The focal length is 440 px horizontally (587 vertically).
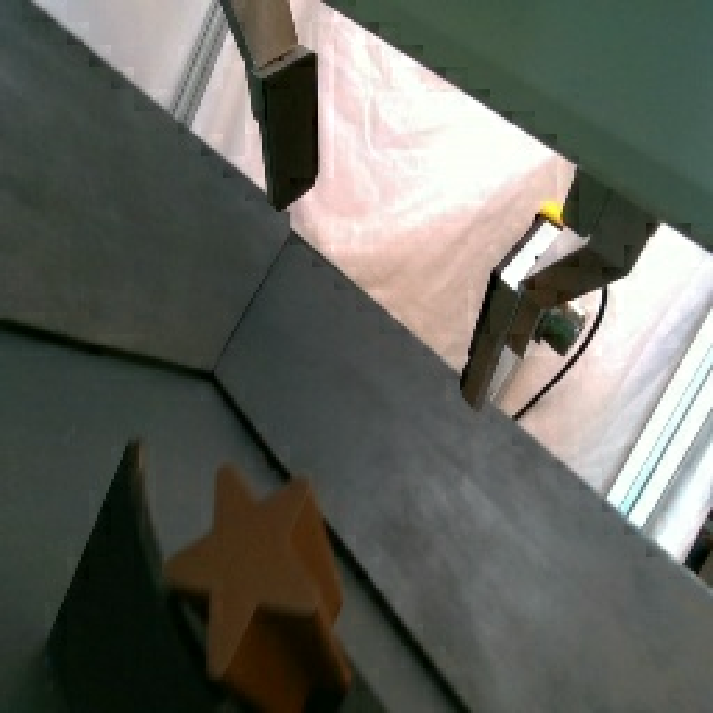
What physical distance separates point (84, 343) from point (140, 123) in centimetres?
17.8

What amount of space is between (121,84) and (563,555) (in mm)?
513

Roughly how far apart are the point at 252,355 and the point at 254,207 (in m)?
0.160

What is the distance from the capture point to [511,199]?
549mm

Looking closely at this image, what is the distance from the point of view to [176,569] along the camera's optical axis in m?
0.143

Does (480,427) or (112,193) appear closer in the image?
(112,193)

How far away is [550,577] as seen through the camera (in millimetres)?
354

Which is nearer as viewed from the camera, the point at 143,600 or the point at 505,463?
the point at 143,600

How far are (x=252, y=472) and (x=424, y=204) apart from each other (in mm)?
376

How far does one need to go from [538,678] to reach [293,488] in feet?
0.872

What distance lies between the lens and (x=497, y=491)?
397mm

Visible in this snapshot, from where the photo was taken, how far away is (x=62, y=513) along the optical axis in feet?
0.747

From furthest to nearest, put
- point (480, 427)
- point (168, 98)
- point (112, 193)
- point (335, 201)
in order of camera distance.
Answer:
point (168, 98), point (335, 201), point (480, 427), point (112, 193)

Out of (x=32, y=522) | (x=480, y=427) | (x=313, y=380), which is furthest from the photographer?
(x=313, y=380)

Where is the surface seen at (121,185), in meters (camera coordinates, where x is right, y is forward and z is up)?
(-0.209, 0.398, 0.121)

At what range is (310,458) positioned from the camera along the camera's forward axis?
41.2 centimetres

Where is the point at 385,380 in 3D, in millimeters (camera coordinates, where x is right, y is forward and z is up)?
(40, 468, -16)

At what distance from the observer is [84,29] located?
803 mm

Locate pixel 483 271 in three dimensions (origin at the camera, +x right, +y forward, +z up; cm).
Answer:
(17.1, 55.1, 8.4)

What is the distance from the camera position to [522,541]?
0.371 meters

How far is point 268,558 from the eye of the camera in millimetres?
141

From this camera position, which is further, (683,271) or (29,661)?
(683,271)

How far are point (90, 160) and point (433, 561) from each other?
39.0cm
